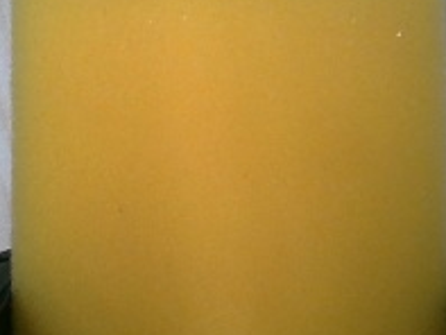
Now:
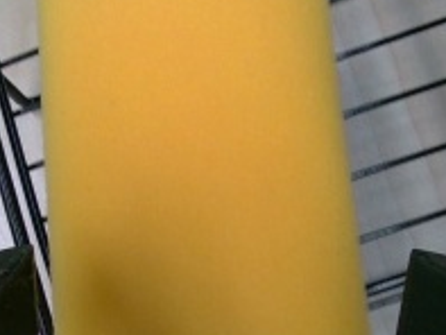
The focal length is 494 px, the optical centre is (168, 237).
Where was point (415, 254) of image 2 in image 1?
on the gripper
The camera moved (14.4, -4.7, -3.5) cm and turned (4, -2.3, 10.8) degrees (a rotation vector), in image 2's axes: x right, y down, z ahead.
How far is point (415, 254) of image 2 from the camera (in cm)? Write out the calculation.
Same point in image 1: it moves with the camera, so can't triangulate
Depth ≈ 8.9 cm
